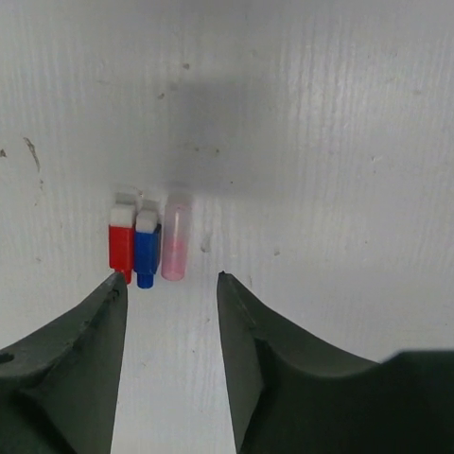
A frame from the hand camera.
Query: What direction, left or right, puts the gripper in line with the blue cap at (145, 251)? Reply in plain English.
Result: From the hand's current position, the blue cap at (145, 251) is to the left.
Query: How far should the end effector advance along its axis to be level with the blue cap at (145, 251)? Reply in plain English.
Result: Depth-wise, along the approach, the blue cap at (145, 251) lies in front of the fingers by 39 mm.
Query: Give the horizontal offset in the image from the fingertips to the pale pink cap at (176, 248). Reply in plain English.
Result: The side-to-side move that centers the gripper on the pale pink cap at (176, 248) is 1 mm right.
